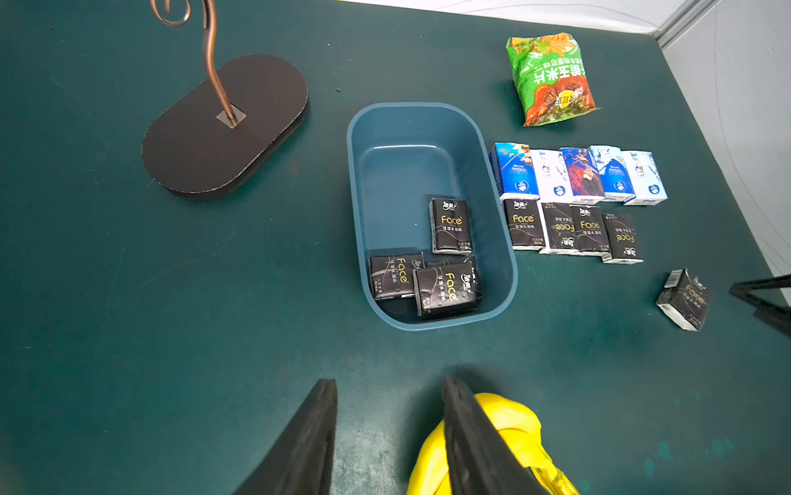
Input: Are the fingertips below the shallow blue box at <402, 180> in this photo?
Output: Yes.
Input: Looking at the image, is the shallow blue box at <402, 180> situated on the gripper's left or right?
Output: Right.
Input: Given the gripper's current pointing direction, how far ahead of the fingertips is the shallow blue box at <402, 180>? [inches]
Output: 11.6 inches.
